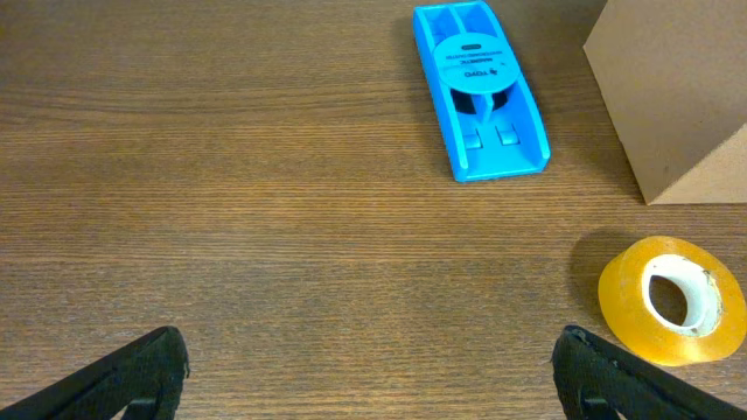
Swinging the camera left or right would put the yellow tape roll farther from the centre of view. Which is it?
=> left
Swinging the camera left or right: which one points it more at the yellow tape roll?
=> right
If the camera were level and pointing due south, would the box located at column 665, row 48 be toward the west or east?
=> west
